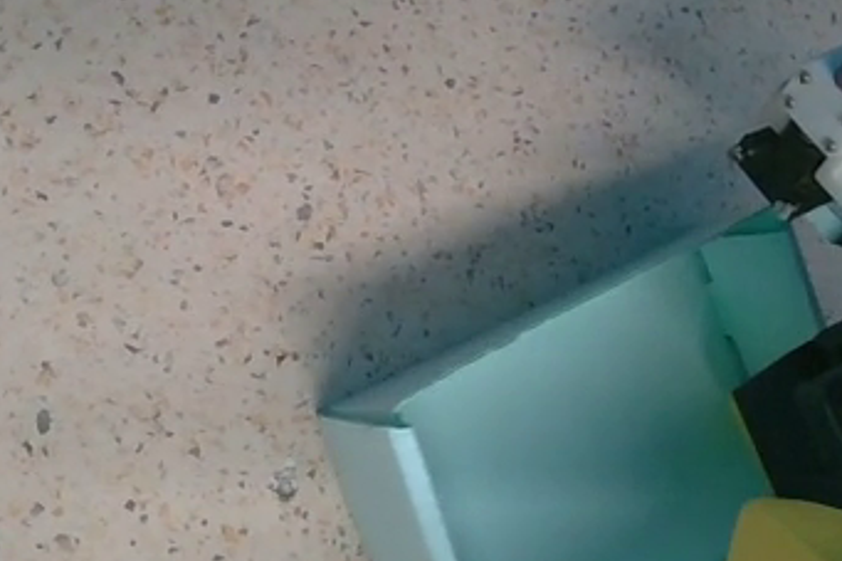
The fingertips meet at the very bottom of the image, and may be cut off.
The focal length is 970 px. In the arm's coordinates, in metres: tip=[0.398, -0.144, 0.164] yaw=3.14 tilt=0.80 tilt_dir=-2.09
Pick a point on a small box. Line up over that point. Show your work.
Small box: at (549, 483)
Spot straight below the gripper: (59, 448)
Offset right in the image ~ 0.139 m
Offset up in the image ~ -0.013 m
Image right, in the arm's axes = (cos(yaw), sin(yaw)) = (cos(3.14), sin(3.14)) = (-1.000, 0.002)
Image up, in the arm's axes = (-sin(yaw), cos(yaw)) = (-0.002, -1.000)
Move = offset right * image right + offset up * image up = 0.139 * (-1.000, 0.002) + (-0.013) * (-0.002, -1.000) = (-0.139, 0.013) m
Goal = tip + move = (0.398, -0.144) + (-0.139, 0.013) = (0.259, -0.131) m
Distance to move = sqrt((-0.139)**2 + 0.013**2) = 0.140 m
Lined up to begin with (within 0.02 m)? 0.140 >= 0.02, so no
